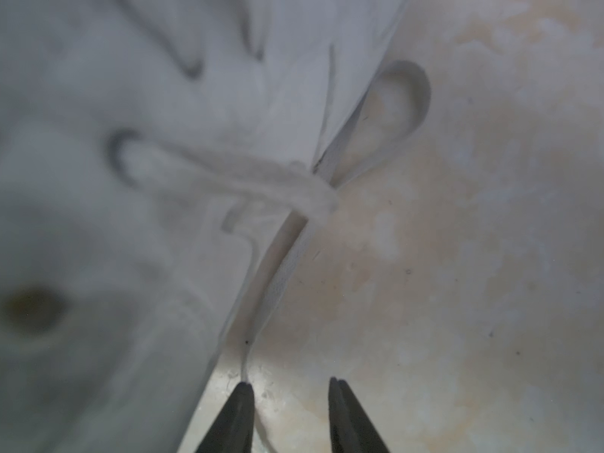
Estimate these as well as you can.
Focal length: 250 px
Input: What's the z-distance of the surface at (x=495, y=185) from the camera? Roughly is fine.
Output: 14 cm
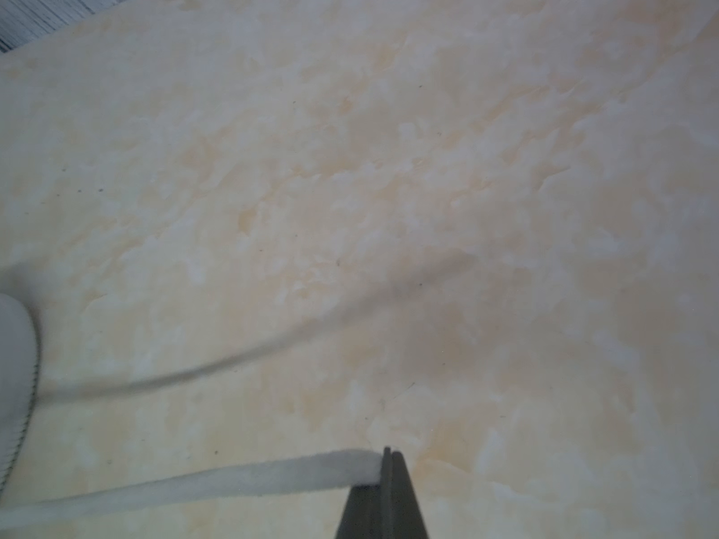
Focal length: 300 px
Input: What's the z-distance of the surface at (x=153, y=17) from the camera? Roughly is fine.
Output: 32 cm
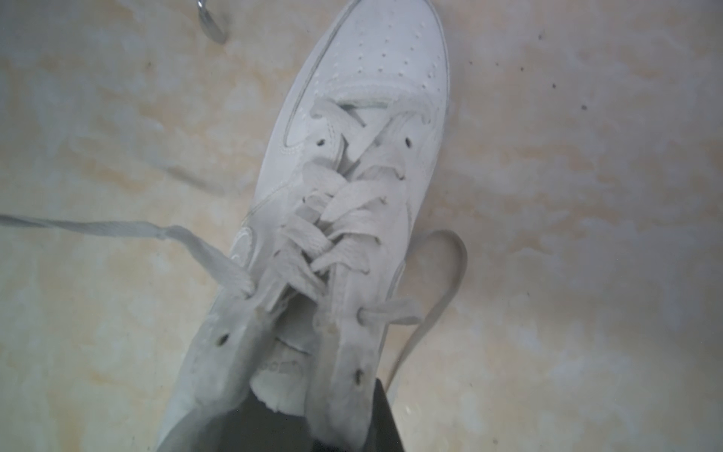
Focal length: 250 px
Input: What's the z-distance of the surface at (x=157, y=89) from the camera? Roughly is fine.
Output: 18 cm
